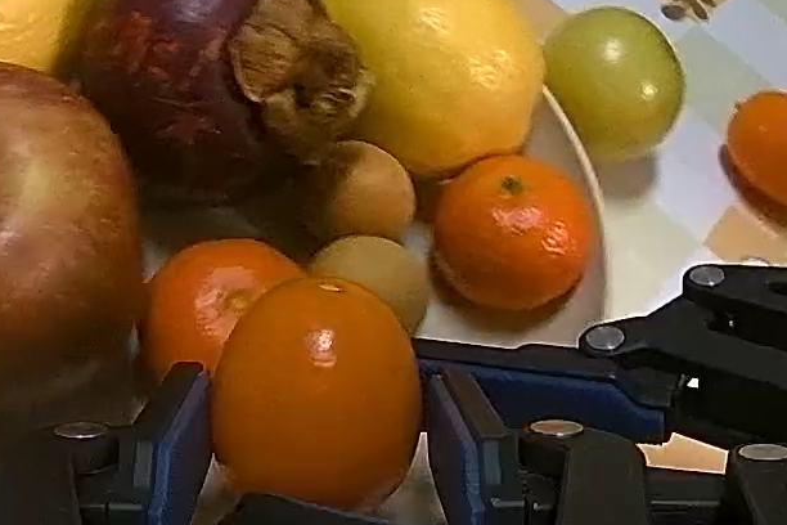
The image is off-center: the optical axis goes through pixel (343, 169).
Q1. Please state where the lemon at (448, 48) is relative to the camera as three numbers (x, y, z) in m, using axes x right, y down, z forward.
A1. [0.030, -0.025, 0.221]

